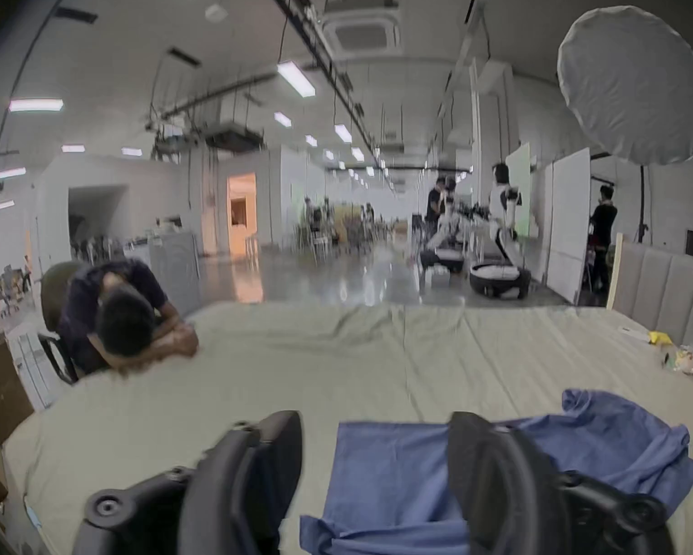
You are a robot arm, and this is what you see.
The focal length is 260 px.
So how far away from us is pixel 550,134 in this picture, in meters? 4.651 meters
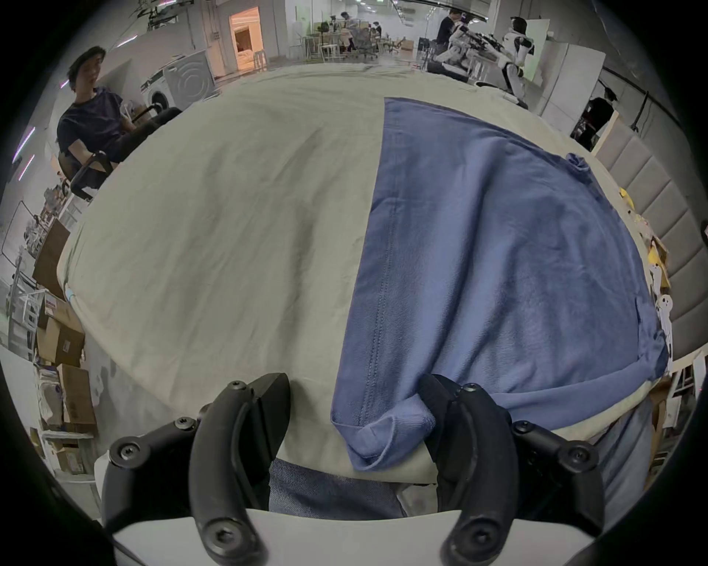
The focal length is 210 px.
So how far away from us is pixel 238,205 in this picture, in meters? 0.156 meters
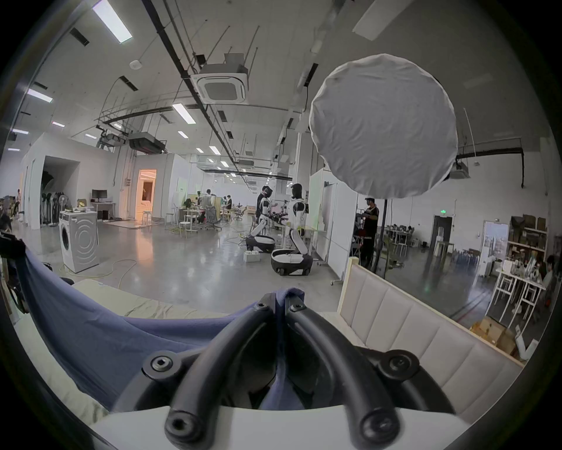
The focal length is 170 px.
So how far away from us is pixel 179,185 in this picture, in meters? 6.037 meters
